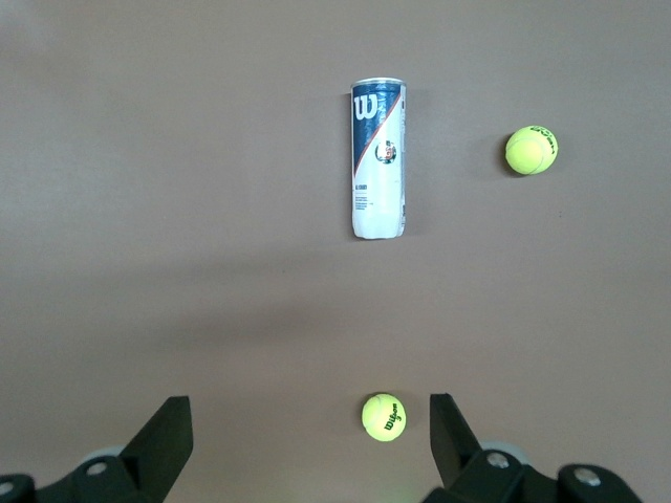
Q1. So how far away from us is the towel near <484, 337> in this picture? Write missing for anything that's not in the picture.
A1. missing

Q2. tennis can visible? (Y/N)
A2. Y.

